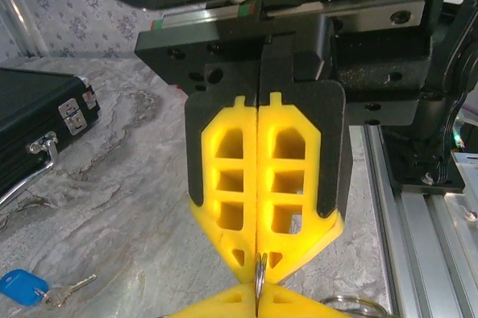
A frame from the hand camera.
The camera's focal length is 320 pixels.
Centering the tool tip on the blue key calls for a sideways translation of 195mm to the left.
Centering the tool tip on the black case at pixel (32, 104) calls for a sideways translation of 252mm to the left.
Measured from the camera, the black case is 355mm away.
